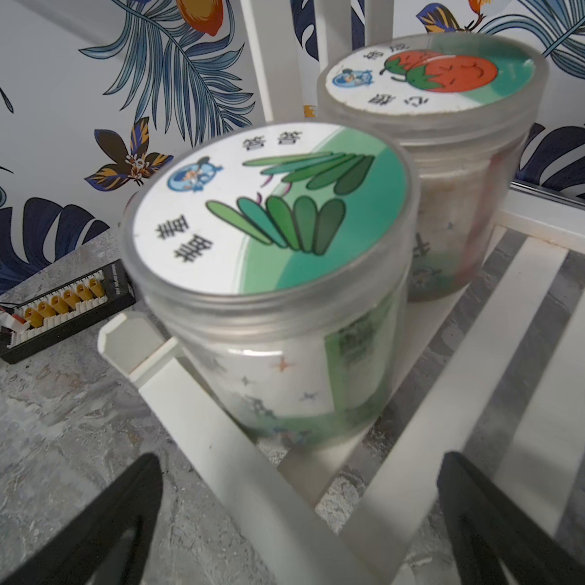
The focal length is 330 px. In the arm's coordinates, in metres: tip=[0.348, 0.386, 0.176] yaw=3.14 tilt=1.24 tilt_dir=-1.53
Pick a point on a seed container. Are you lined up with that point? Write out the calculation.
Seed container: at (270, 284)
Where the gripper would land if lowered vertically: (314, 497)
Gap right in the picture: about -0.001 m
Gap up in the picture: about 0.019 m
Picture right, in the arm's axes = (cos(yaw), sin(yaw)) = (cos(3.14), sin(3.14)) = (-1.000, 0.002)
Picture up, in the arm's axes = (-sin(yaw), cos(yaw)) = (-0.002, -1.000)
Move = gap right * picture right + gap up * picture up = -0.001 * (-1.000, 0.002) + 0.019 * (-0.002, -1.000) = (0.001, -0.019) m
New position = tip + move = (0.348, 0.386) + (0.001, -0.019) = (0.349, 0.367) m
Length of the move = sqrt(0.001^2 + (-0.019)^2) = 0.019 m
Lined up (within 0.02 m)? 0.019 < 0.02, so yes
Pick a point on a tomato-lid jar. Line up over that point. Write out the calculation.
Tomato-lid jar: at (433, 87)
Where the gripper would land if lowered vertically: (314, 497)
Gap right in the picture: about 0.053 m
Gap up in the picture: about 0.099 m
Picture right, in the arm's axes = (cos(yaw), sin(yaw)) = (cos(3.14), sin(3.14)) = (-1.000, 0.002)
Picture up, in the arm's axes = (-sin(yaw), cos(yaw)) = (-0.002, -1.000)
Move = gap right * picture right + gap up * picture up = 0.053 * (-1.000, 0.002) + 0.099 * (-0.002, -1.000) = (-0.053, -0.099) m
New position = tip + move = (0.348, 0.386) + (-0.053, -0.099) = (0.295, 0.287) m
Length of the move = sqrt((-0.053)^2 + (-0.099)^2) = 0.112 m
Lined up before the move (within 0.02 m)? 0.112 >= 0.02, so no
